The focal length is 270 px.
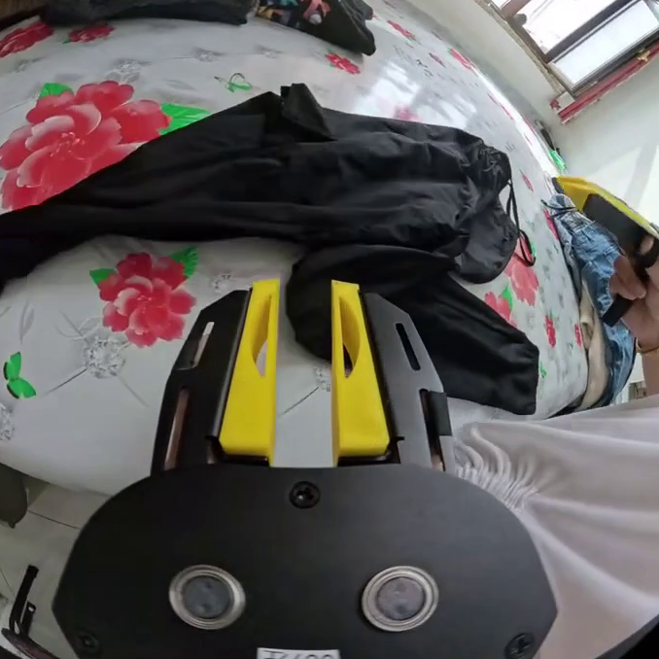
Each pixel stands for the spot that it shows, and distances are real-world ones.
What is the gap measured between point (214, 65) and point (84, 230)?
0.322 meters

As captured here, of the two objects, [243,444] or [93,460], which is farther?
[93,460]

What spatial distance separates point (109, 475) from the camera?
6.46 inches

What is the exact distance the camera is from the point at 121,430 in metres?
0.173

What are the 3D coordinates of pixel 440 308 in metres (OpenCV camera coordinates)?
(0.146, -0.024, 0.343)

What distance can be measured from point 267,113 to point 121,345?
305 mm

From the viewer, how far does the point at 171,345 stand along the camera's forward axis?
206 millimetres

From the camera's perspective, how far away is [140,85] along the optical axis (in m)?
0.200

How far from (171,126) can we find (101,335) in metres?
0.243

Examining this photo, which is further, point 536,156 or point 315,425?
point 536,156

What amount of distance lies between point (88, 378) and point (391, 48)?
1078mm

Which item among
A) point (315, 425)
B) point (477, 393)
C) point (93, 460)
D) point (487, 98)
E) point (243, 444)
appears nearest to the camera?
point (243, 444)

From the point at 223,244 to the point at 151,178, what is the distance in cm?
9.9

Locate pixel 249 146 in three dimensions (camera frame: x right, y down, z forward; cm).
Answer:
(-8.7, -19.9, 24.6)

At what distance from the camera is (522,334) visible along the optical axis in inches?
17.11

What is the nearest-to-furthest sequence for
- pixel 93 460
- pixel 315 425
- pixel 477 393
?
pixel 93 460, pixel 315 425, pixel 477 393

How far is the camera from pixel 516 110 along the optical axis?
127.4 cm

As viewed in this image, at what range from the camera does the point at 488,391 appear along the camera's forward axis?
0.381 metres

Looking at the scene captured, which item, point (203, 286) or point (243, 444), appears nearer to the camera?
point (243, 444)

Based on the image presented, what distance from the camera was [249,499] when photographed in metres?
0.050

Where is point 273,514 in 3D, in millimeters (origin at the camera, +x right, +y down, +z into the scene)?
(-10, 38, 49)

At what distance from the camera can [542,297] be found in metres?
0.588

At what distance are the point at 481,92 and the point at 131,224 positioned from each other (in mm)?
1564
